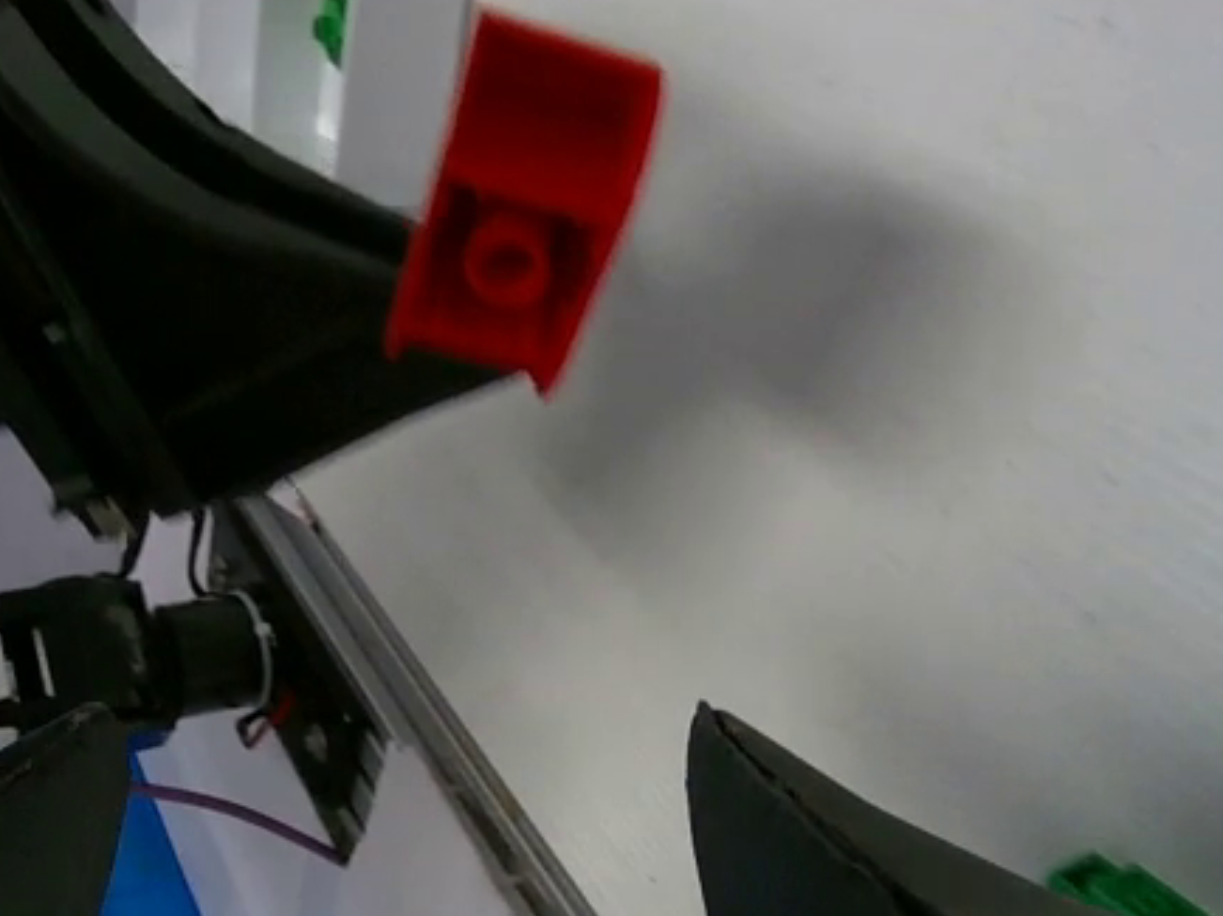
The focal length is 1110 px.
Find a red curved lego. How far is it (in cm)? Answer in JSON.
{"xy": [550, 136], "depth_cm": 17.8}
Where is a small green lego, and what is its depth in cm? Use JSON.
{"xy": [1114, 886], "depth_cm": 21.3}
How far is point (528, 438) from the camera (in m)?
0.382
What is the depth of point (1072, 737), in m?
0.226
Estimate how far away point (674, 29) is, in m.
0.293
